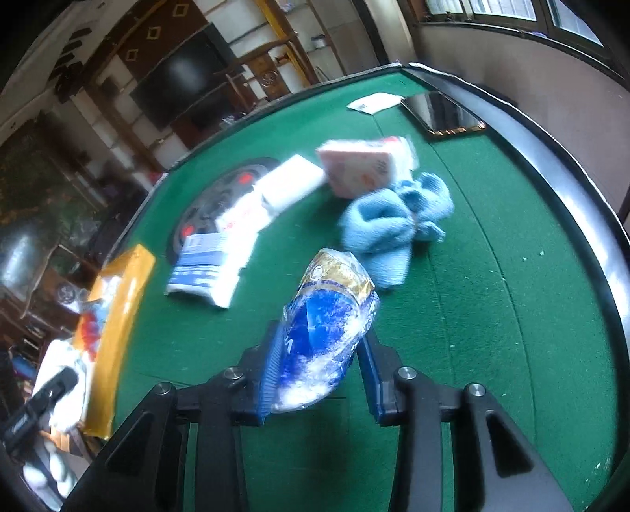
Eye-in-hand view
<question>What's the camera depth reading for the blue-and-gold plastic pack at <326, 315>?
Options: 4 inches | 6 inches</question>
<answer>4 inches</answer>
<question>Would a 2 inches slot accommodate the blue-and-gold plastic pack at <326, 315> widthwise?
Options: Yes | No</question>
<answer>Yes</answer>
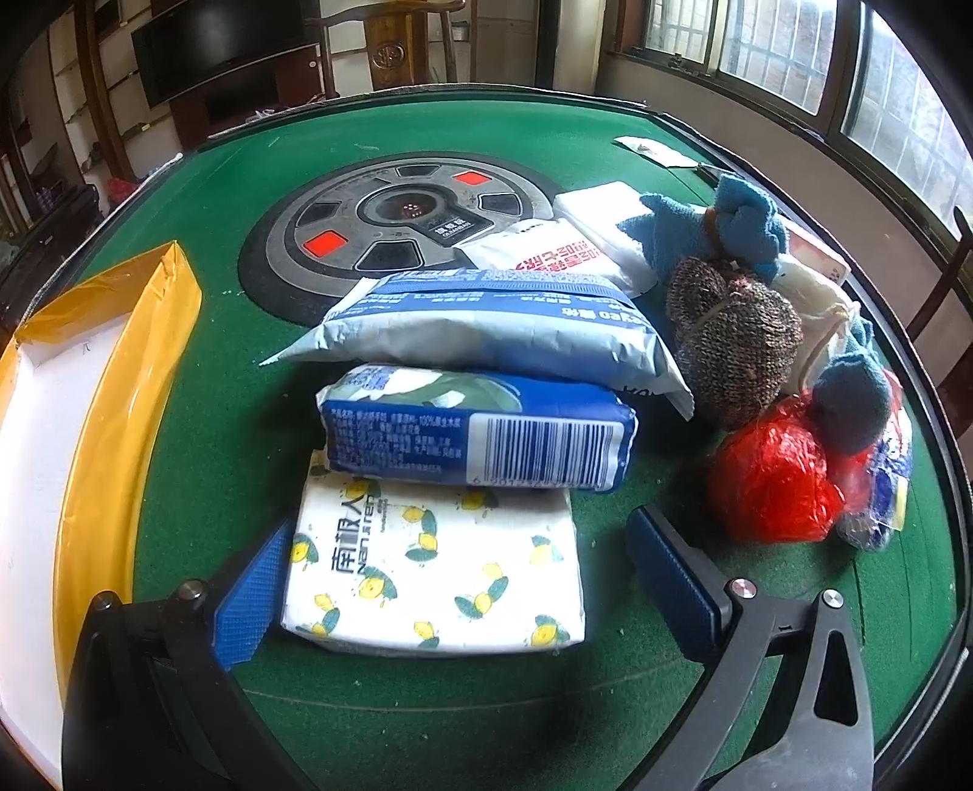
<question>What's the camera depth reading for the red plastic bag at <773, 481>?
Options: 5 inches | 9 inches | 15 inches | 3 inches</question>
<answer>3 inches</answer>
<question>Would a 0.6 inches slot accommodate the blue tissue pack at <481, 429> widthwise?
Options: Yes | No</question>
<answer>No</answer>
